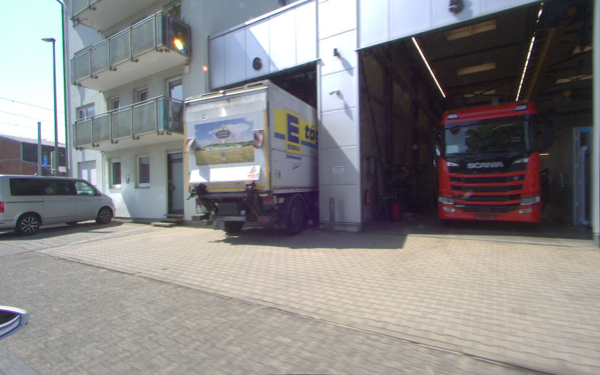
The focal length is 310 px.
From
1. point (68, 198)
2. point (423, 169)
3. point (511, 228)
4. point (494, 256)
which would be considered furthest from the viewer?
point (423, 169)

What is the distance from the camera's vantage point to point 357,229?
8.39 m

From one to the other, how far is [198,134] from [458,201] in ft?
23.6

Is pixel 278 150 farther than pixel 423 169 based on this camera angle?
No

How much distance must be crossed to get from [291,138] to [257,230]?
10.3ft

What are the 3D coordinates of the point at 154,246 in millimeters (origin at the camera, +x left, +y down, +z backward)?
(3599, 1271, -7583)

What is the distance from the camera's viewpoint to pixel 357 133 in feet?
26.9

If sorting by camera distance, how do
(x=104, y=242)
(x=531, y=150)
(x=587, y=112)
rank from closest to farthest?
(x=531, y=150) → (x=104, y=242) → (x=587, y=112)

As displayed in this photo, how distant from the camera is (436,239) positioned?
723 centimetres

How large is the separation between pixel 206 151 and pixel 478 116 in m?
7.26

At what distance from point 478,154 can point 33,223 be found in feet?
45.0

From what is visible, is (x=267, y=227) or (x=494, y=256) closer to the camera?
(x=494, y=256)

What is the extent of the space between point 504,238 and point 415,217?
5.31 meters

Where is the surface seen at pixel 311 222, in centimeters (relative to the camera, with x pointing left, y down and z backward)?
(-41, 104, -1143)

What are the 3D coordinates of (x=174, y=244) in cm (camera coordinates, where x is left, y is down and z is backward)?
(319, 125, -779)

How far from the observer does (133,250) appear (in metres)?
7.17

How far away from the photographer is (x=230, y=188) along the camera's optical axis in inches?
293

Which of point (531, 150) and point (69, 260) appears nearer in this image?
point (69, 260)

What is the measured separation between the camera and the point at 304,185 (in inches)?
340

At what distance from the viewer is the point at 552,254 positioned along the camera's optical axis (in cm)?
552

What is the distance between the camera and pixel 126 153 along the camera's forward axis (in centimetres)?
1390

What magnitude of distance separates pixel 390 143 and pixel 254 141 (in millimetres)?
8148

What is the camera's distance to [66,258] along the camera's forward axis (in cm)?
664
